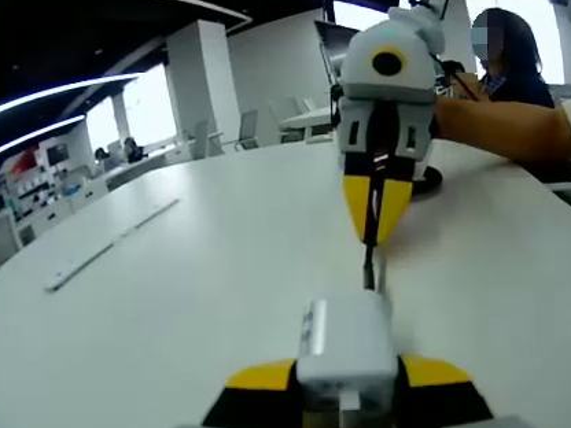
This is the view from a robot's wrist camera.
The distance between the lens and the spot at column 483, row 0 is 2.73m.
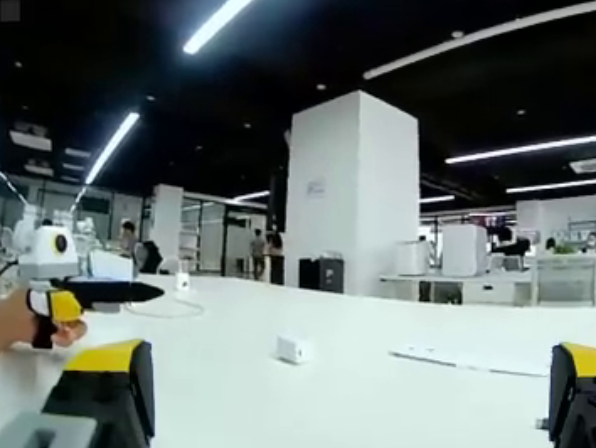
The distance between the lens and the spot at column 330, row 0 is 2.36m.
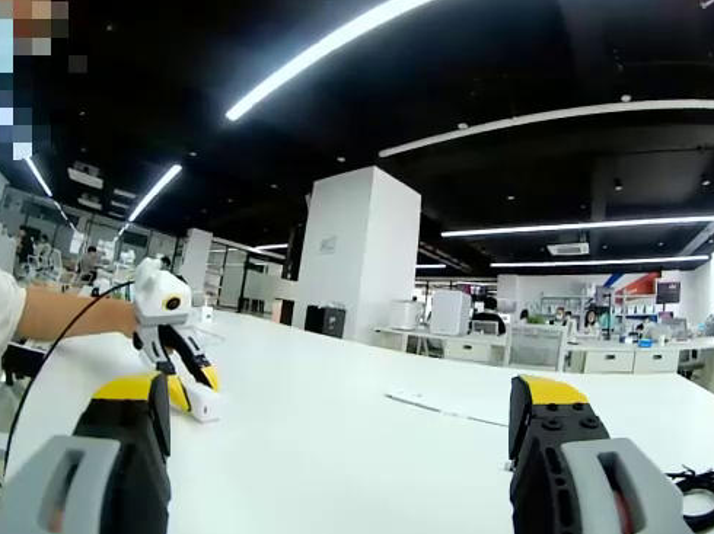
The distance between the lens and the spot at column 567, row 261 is 5.13m.
